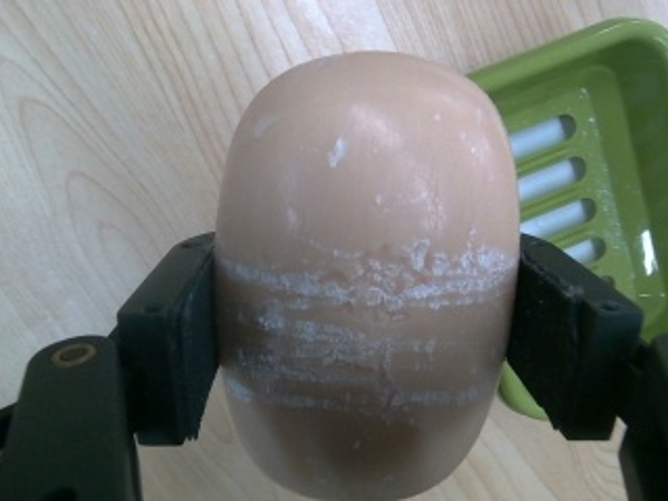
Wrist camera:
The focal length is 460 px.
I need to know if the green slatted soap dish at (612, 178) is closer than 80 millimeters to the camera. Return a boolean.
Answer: false
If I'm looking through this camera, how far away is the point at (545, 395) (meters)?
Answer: about 0.080 meters
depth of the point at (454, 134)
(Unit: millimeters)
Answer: about 74 millimeters
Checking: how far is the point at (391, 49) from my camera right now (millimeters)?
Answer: about 172 millimeters
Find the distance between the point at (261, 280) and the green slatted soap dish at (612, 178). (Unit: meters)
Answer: about 0.165 meters
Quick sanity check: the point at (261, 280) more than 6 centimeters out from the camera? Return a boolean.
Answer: true
